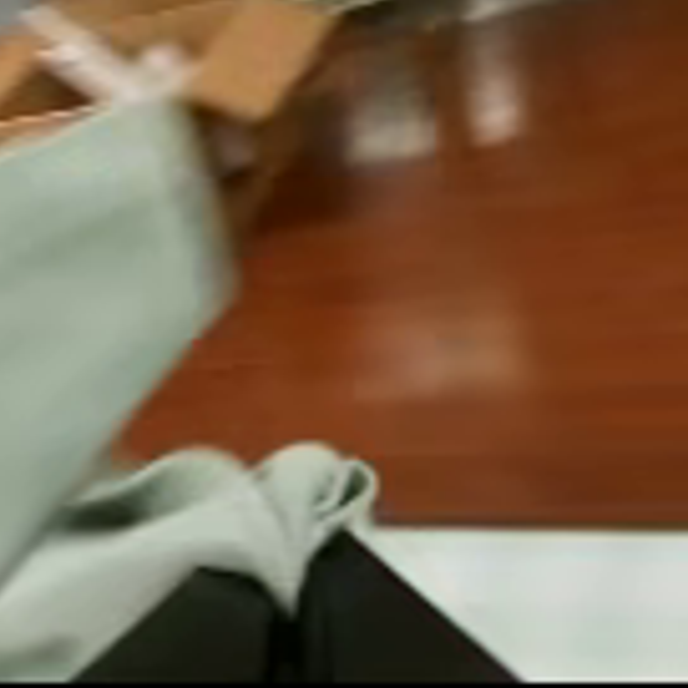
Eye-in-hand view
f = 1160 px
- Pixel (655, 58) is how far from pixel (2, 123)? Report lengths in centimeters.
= 147
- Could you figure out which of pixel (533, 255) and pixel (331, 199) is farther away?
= pixel (331, 199)
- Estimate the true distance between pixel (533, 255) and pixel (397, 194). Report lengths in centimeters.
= 41
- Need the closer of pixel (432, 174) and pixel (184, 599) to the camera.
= pixel (184, 599)
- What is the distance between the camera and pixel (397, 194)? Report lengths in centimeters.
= 247
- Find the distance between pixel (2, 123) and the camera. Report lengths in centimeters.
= 260
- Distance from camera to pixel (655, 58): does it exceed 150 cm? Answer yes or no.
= Yes
